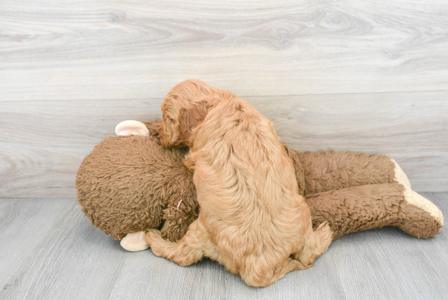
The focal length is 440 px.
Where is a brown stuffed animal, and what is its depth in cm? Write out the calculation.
Pixel: (172, 202)
Edges: (76, 180), (440, 213)
Size in pixels = √((440 - 76)² + (213 - 180)²) = 365 px
Actual size ≈ 67.8 cm
Distance from the camera = focal length · actual size / size in pixels = 440 · 67.8 / 365 = 81.7 cm
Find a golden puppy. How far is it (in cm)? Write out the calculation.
Pixel: (237, 188)
Edges: (188, 80), (278, 278)
Size in pixels = √((278 - 188)² + (278 - 80)²) = 217 px
Actual size ≈ 35.5 cm
Distance from the camera = focal length · actual size / size in pixels = 440 · 35.5 / 217 = 72.0 cm
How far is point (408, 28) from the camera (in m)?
0.88
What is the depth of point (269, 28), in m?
0.88
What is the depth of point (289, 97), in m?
0.92
